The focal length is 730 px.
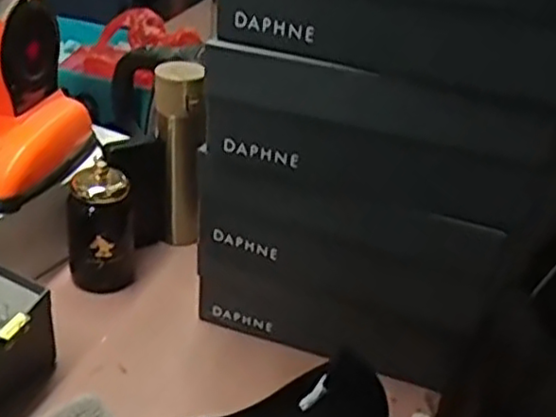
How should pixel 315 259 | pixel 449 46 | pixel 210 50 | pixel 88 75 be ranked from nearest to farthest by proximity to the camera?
1. pixel 449 46
2. pixel 210 50
3. pixel 315 259
4. pixel 88 75

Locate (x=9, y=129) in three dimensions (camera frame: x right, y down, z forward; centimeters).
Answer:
(-30.7, -9.1, 82.2)

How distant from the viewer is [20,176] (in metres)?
0.798

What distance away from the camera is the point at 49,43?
870 millimetres

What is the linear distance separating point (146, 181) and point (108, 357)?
0.879ft

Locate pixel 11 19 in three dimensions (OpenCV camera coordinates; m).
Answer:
(-0.295, -0.209, 0.794)

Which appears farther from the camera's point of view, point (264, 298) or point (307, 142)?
point (264, 298)

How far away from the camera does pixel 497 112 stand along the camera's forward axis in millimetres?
579

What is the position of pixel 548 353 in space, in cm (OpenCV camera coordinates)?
(34.4, 18.4, 93.5)

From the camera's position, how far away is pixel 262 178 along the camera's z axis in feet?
2.201

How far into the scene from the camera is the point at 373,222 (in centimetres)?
64.2

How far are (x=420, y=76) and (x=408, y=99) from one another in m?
0.030

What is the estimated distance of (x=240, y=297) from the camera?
794mm

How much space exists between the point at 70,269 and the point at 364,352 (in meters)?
0.368

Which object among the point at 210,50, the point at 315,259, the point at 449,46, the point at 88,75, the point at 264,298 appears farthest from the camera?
the point at 88,75

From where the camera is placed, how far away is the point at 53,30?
86.8 centimetres

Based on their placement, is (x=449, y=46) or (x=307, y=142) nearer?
(x=449, y=46)

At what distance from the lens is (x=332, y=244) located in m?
0.682

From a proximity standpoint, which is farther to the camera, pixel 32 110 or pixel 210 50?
pixel 32 110

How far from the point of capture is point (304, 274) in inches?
28.61

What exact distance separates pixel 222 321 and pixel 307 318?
10.8 centimetres

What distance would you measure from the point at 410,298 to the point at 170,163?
374mm

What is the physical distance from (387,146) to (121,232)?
1.154ft
